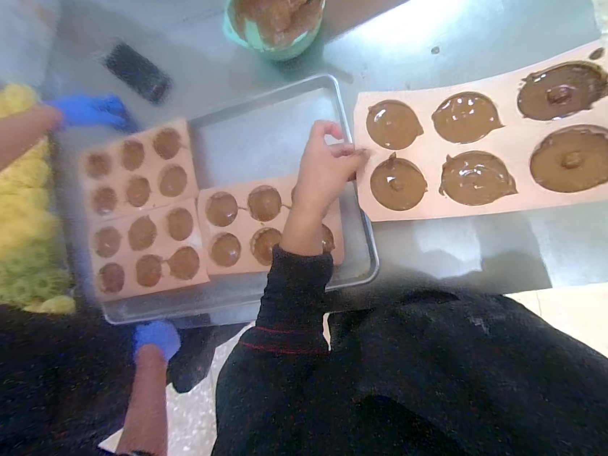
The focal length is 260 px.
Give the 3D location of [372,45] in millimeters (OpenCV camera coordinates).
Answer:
(131, -350, 506)

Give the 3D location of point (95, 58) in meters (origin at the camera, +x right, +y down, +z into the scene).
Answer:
(-0.546, -0.442, 0.691)

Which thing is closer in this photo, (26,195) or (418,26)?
(418,26)

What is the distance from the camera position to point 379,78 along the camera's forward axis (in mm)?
497

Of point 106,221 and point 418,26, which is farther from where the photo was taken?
point 106,221

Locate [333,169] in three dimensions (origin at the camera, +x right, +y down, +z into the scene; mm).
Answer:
(35, -68, 306)

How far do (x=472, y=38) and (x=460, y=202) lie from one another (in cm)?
35.0

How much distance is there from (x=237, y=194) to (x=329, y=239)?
19.8cm

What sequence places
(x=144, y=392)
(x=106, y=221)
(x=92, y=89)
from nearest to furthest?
(x=144, y=392)
(x=106, y=221)
(x=92, y=89)

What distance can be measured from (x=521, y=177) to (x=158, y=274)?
618 millimetres

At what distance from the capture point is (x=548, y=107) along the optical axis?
0.993ft

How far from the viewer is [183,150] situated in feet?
1.766

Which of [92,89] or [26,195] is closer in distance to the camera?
[26,195]

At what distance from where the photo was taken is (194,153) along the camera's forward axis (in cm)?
53.3

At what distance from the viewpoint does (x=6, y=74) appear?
0.590 metres

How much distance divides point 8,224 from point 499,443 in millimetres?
972

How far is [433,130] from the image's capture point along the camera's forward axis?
34.7 cm

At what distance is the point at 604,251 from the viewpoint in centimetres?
41.2

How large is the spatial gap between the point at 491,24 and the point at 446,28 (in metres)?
0.072

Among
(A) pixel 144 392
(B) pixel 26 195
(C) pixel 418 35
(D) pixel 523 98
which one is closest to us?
(D) pixel 523 98

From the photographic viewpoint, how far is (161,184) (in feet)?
1.809

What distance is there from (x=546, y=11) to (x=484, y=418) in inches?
24.68

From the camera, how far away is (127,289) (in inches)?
21.45
